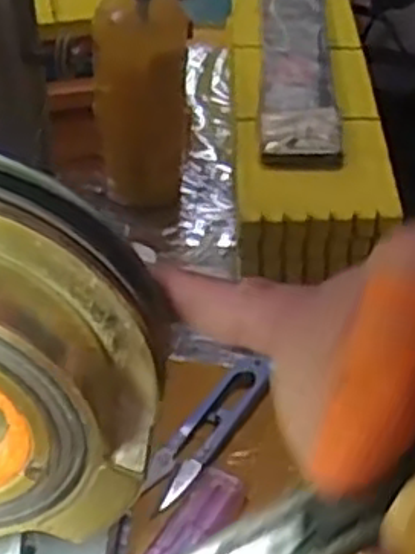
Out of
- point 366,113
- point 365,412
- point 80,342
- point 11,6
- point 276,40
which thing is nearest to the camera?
point 365,412

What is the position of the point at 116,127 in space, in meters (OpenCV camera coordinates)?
(-0.055, -0.089, 0.532)

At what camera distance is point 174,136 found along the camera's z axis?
53.7 cm

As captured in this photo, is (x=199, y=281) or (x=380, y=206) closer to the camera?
(x=199, y=281)

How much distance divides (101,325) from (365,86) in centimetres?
37.6

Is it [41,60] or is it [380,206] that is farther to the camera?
[380,206]

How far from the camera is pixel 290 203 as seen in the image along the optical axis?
0.45 meters

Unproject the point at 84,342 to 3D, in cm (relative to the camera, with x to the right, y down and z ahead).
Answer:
(-3.2, 1.7, 22.2)

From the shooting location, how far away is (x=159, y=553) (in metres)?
0.34

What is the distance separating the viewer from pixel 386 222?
440 millimetres

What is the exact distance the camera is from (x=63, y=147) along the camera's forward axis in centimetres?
62.3

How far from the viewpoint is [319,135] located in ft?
1.59

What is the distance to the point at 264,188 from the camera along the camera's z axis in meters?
0.46

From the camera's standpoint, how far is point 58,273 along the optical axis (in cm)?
20.9

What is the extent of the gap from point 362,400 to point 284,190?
0.31m

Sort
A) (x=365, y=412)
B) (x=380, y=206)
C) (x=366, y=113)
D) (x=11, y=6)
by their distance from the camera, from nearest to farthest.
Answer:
1. (x=365, y=412)
2. (x=11, y=6)
3. (x=380, y=206)
4. (x=366, y=113)

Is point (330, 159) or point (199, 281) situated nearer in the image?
point (199, 281)

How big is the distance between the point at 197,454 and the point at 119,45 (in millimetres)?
240

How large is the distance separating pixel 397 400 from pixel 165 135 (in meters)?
0.39

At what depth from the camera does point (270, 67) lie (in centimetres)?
54.4

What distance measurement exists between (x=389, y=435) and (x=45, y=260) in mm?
92

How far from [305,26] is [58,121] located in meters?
0.18

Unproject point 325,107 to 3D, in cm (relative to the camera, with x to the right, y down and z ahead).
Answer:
(6.7, -9.6, 51.1)
